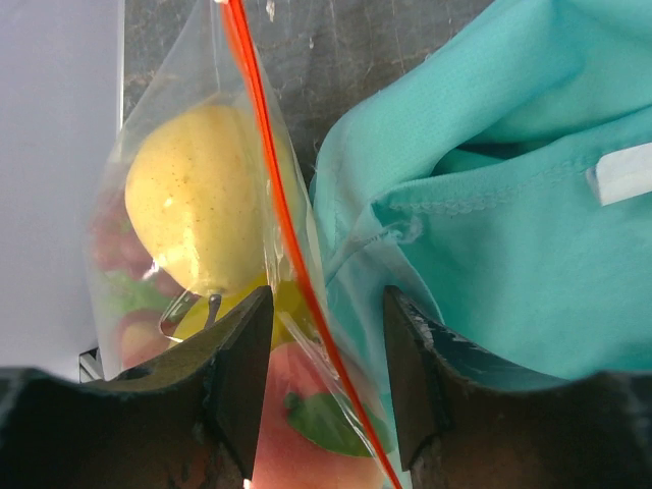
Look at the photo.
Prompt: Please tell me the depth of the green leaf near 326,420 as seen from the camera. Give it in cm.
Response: 15.2 cm

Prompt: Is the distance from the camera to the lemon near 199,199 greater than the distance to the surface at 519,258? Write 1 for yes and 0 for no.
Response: 1

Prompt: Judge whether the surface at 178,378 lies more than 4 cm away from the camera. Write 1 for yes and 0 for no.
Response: 1

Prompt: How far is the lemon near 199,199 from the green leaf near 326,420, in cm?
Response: 10.2 cm

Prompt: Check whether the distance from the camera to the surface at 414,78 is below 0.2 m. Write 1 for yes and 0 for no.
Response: 1

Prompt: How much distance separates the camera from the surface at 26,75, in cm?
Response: 33.3 cm

